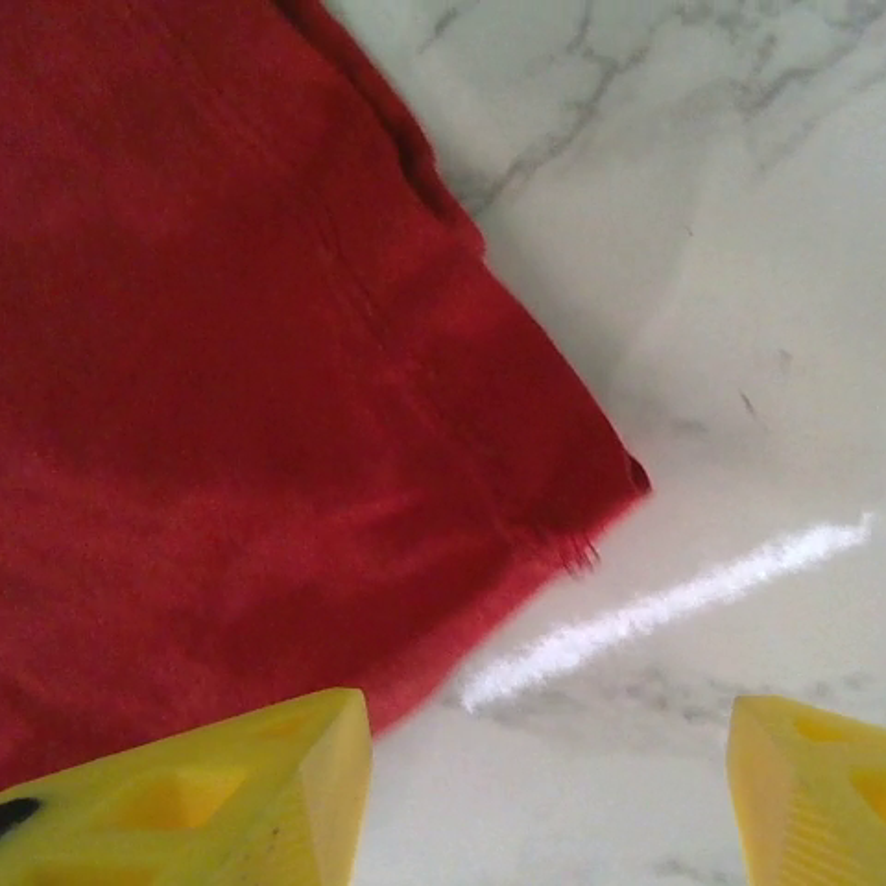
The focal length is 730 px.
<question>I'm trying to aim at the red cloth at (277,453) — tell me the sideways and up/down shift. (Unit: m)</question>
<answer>Left: 0.055 meters / up: 0.010 meters.</answer>
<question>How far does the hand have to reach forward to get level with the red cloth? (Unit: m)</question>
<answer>0.061 meters.</answer>
